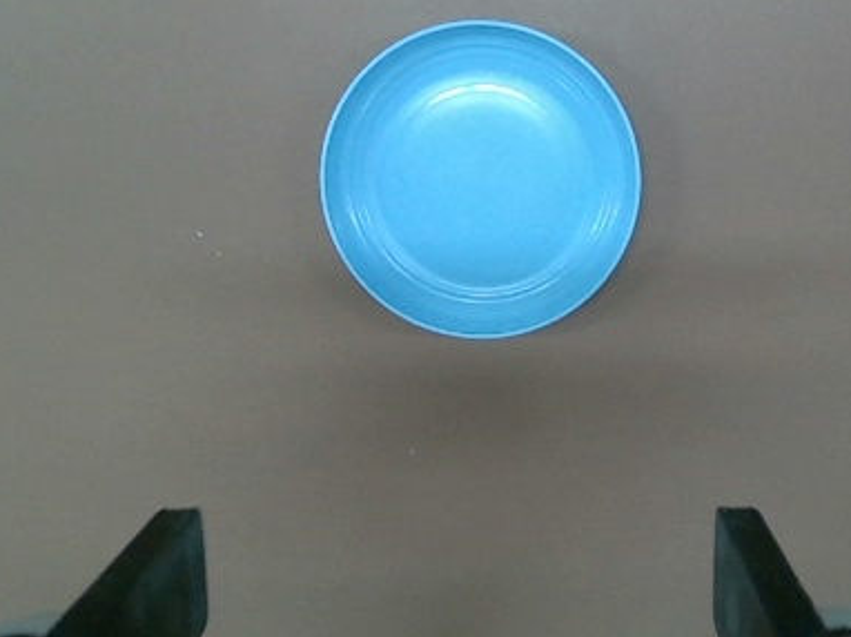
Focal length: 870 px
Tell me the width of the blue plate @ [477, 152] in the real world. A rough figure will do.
20 centimeters
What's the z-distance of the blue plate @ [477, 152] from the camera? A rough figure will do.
55 centimeters
